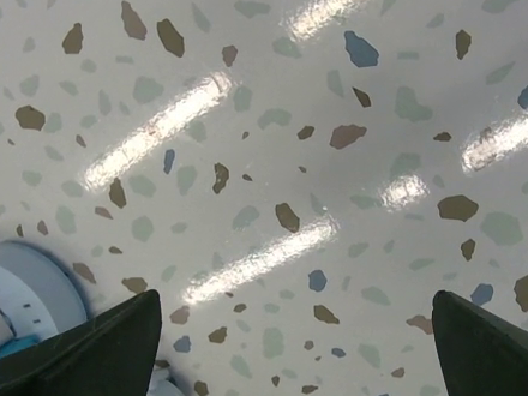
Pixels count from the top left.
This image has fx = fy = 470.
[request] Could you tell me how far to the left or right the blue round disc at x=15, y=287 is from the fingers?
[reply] 191 millimetres left
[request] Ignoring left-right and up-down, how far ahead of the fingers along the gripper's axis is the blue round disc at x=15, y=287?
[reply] 99 millimetres
